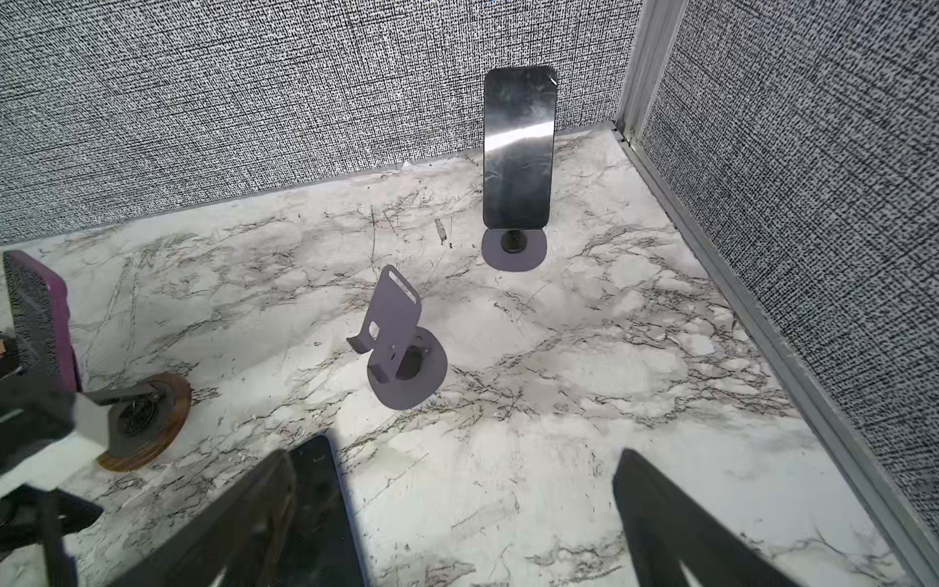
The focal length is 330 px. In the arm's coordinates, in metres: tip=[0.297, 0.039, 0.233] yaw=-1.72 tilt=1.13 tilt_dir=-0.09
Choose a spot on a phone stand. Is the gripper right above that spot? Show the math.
Phone stand: at (406, 339)
Where the gripper would land: (491, 529)
Error right in the picture ≈ -0.062 m
Error up in the picture ≈ 0.119 m
Picture right, in the arm's axes = (cos(yaw), sin(yaw)) = (cos(-1.72), sin(-1.72)) = (-0.149, -0.989)
Picture up, in the arm's axes = (-sin(yaw), cos(yaw)) = (0.989, -0.149)
Move = error right × picture right + error up × picture up = -0.062 × (-0.149, -0.989) + 0.119 × (0.989, -0.149) = (0.127, 0.044) m
Goal = tip + move = (0.297, 0.039) + (0.127, 0.044) = (0.424, 0.083) m
Length of the move = √(0.127² + 0.044²) = 0.134 m
Lined up (within 0.02 m)? 0.134 ≥ 0.02, so no
